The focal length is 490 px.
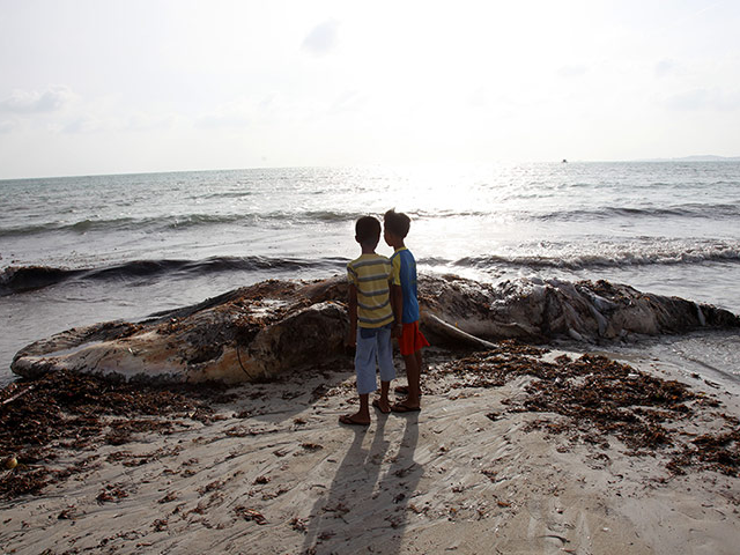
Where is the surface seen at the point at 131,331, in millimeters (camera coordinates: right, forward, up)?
(-2746, 5630, -618)

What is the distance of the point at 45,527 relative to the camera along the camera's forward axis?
105 inches

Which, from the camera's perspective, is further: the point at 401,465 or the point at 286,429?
the point at 286,429

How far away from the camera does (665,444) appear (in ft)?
11.4

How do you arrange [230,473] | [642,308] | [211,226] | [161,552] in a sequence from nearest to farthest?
[161,552]
[230,473]
[642,308]
[211,226]

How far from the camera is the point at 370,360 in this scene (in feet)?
13.1

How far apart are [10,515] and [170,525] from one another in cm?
100

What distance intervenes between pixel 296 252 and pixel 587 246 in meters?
8.11

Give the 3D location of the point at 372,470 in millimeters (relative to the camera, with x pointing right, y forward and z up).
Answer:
(17, 3179, -1237)

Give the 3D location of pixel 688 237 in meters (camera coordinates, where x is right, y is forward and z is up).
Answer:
(9.54, 15.04, 1.20)

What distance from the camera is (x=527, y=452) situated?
336cm

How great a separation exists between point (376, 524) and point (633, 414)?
241cm

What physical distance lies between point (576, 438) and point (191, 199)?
3553cm

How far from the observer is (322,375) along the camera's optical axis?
16.2ft

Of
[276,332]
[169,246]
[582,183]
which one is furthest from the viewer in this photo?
[582,183]

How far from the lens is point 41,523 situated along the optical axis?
107 inches

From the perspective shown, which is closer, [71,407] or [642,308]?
[71,407]

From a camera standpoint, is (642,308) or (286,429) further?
(642,308)

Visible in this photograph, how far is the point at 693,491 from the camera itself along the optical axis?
2916 millimetres

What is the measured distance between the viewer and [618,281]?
382 inches

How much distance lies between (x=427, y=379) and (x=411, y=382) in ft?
2.28

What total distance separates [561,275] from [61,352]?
909 cm

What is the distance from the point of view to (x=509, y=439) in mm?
3539
